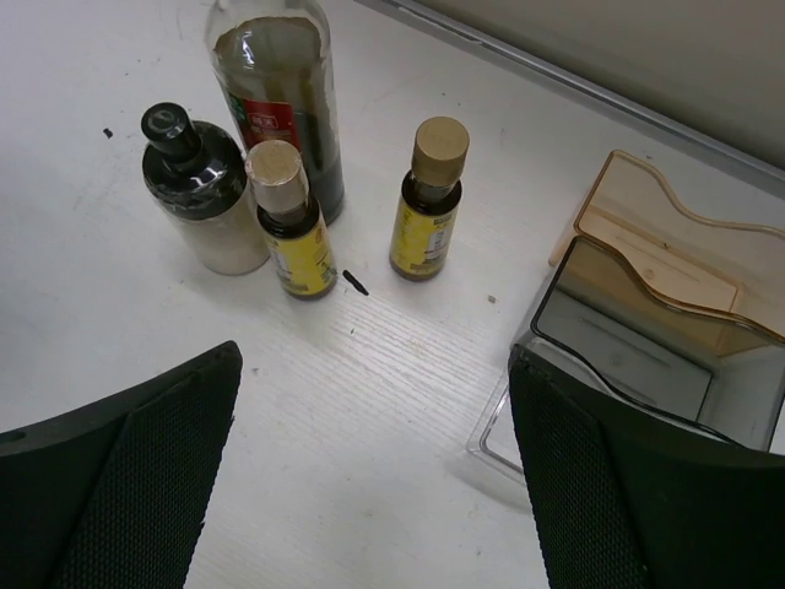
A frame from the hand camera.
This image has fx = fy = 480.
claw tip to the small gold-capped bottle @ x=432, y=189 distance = 5.8in.
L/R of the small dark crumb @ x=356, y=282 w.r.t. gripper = Left.
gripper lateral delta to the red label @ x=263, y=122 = 2.6in to the left.
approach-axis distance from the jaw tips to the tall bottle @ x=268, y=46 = 6.4in.
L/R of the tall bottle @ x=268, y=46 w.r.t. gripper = Left.
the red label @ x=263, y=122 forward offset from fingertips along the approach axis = 6.3in.
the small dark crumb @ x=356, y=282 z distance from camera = 14.9in.
